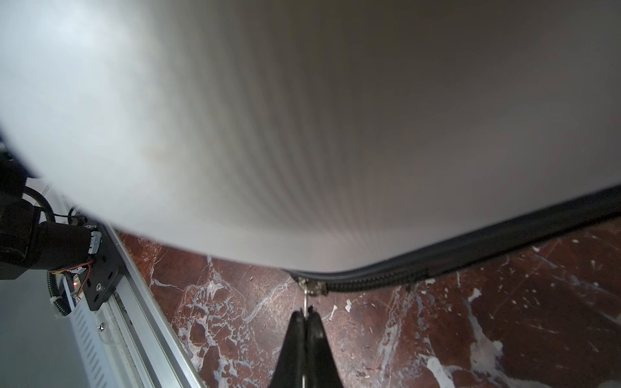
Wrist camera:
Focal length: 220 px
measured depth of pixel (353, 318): 18.3cm
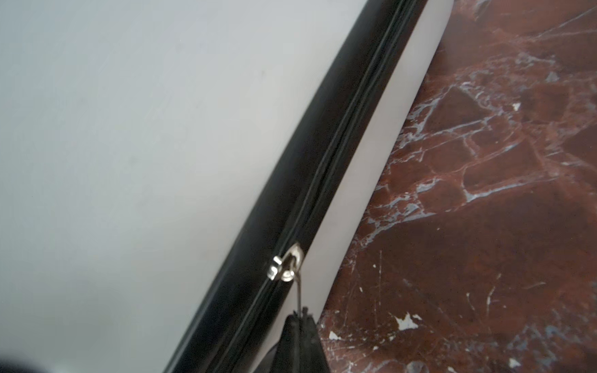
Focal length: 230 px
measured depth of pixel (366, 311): 15.9cm
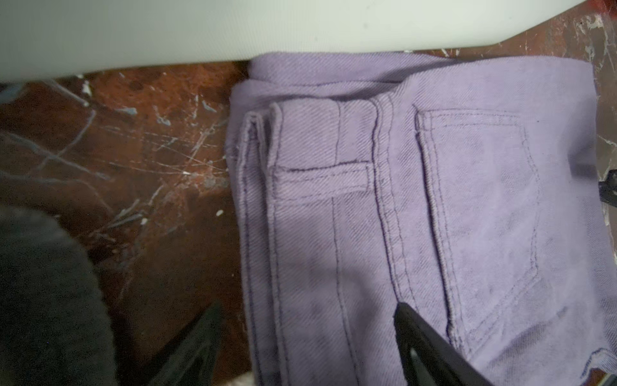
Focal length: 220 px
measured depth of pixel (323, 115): 8.8cm
